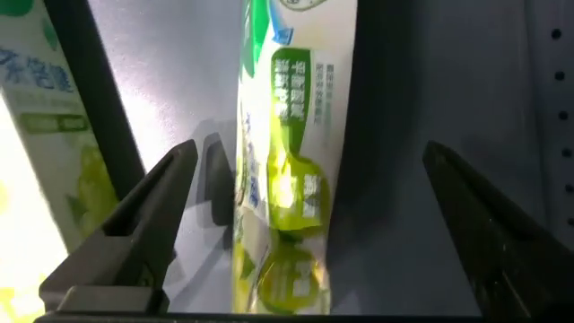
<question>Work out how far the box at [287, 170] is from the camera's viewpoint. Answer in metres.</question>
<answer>0.109</answer>
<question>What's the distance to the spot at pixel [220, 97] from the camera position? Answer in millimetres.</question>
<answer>155</answer>
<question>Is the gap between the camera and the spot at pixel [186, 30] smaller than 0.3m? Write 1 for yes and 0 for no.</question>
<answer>1</answer>
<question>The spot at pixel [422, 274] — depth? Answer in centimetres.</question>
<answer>19.8</answer>
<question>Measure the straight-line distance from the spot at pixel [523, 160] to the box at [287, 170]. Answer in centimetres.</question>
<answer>18.1</answer>
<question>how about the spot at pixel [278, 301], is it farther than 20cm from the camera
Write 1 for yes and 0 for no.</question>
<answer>0</answer>
